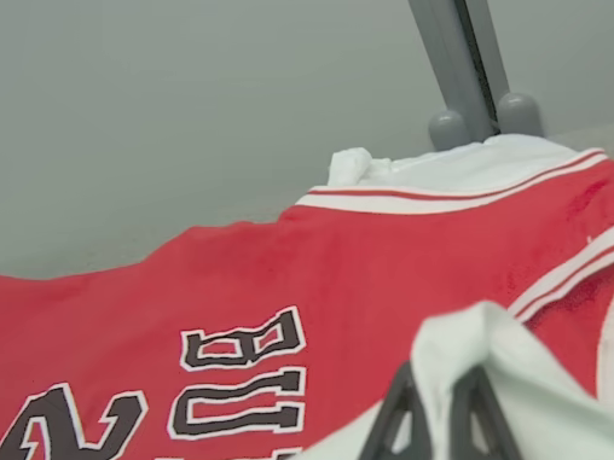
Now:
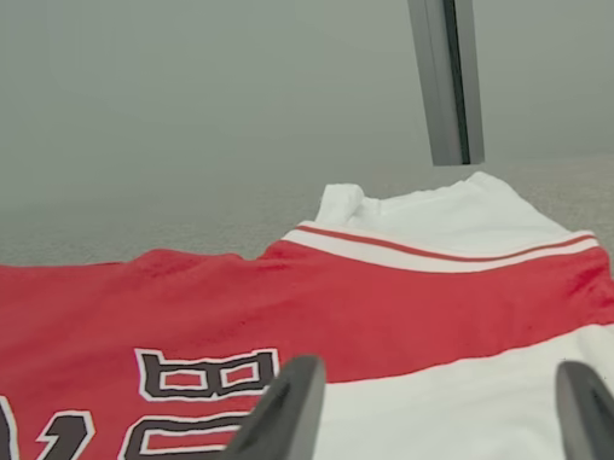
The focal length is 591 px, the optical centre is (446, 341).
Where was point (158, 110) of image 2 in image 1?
[119, 96]
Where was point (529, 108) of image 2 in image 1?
[555, 11]
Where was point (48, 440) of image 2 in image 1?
moved
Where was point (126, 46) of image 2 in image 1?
[61, 30]
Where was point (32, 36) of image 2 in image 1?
out of view
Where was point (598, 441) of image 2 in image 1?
on the gripper
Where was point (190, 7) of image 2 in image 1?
out of view
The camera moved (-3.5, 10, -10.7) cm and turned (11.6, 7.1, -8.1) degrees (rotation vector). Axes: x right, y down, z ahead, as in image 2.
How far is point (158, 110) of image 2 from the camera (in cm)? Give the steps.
Same point in image 1: (119, 96)
Lens distortion: small
Without the rotation = (119, 96) rotated by (-11.6, -7.1, 8.1) degrees = (75, 166)
Parallax in x = 75 - 158 = -83 px
Pixels from centre = 75 - 446 = -371 px
Depth = (focal length · move right - pixels from centre · move ahead) / parallax = (591 · (-3.5) - (-371) · (-10.7)) / (-83) = (-2068.5 - 3969.7) / (-83) = -6038.2 / (-83) = 72.7 cm
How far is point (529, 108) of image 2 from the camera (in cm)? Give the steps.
Same point in image 1: (555, 11)
Lens distortion: small
Without the rotation = (555, 11) rotated by (-11.6, -7.1, 8.1) degrees = (508, 169)
Parallax in y = 169 - 108 = 61 px
Pixels from centre = 169 - 341 = -172 px
Depth = (focal length · move down - pixels from centre · move ahead) / parallax = (591 · 10 - (-172) · (-10.7)) / 61 = (5910 - 1840.4) / 61 = 4069.6 / 61 = 66.7 cm
